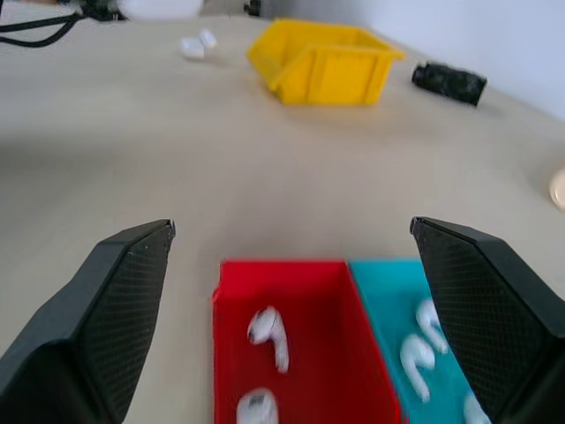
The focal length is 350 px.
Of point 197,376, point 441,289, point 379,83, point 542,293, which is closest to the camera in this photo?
point 542,293

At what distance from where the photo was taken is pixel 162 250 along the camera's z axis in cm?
9.5

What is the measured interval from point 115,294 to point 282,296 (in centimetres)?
16.0

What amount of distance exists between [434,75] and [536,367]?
62.6cm

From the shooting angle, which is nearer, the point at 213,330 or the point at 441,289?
the point at 441,289

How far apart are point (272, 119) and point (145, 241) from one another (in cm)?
34.6

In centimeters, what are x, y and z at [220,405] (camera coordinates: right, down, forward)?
(-2.7, 9.3, 16.3)

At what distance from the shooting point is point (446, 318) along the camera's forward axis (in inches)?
3.34

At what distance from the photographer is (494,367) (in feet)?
0.22

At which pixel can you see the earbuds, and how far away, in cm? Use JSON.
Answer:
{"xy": [269, 330], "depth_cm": 19.1}

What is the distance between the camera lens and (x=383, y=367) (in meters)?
0.16

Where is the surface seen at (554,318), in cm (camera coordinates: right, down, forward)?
(4.7, 1.8, 5.7)

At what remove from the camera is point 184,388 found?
16.5 cm

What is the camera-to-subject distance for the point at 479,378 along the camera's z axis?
7.1 cm

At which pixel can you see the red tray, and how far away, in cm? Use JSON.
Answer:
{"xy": [300, 336], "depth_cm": 20.2}

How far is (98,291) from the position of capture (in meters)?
0.06

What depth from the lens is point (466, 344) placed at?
7.5 cm

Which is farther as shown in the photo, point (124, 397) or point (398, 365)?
point (398, 365)

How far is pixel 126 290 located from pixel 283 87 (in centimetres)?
39.3
